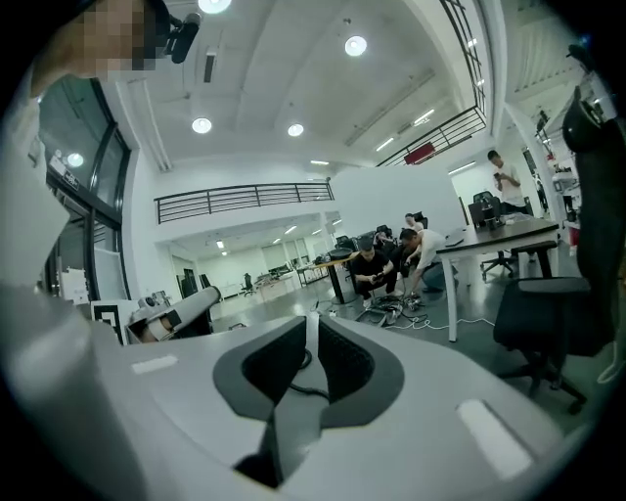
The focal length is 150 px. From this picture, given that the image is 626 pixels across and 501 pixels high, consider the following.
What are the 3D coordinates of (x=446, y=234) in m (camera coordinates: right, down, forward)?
(3.246, -0.302, 2.929)

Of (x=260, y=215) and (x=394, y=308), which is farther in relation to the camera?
(x=260, y=215)

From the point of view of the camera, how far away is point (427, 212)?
3.195 meters

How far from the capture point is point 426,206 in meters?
3.184

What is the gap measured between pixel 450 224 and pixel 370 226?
91.61 inches

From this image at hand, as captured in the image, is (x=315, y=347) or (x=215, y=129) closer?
(x=315, y=347)

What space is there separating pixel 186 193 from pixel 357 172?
208.57 inches

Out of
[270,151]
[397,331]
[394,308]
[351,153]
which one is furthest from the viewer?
[351,153]

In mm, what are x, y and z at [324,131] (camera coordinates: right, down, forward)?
(408, -5024, 5493)

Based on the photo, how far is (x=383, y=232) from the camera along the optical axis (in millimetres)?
3906

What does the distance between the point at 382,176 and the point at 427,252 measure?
3.384m

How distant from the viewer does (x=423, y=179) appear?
3088mm

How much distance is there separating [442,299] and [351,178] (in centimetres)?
459.8

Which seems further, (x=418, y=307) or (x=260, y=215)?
(x=260, y=215)

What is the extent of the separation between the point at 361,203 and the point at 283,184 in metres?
2.716

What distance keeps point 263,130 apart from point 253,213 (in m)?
3.617

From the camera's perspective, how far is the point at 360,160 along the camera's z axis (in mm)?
7373

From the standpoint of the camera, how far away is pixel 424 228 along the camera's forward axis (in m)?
2.597

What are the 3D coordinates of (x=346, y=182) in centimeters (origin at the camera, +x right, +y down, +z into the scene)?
(115.2, -232.1, 503.4)

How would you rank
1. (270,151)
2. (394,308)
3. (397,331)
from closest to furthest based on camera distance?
(397,331)
(394,308)
(270,151)

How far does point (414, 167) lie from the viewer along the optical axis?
317.3cm

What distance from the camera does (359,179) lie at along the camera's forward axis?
456.7cm

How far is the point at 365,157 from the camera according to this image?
25.042 feet
